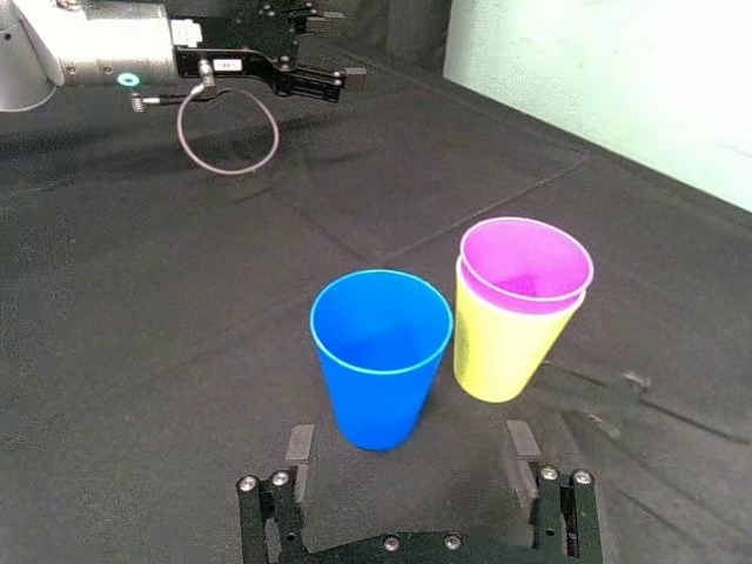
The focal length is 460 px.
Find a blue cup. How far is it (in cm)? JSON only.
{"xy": [378, 354], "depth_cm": 26.6}
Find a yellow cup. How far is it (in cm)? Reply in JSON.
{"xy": [505, 346], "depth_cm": 22.8}
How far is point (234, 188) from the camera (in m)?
0.435
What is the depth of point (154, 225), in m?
0.389
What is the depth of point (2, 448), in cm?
24.1
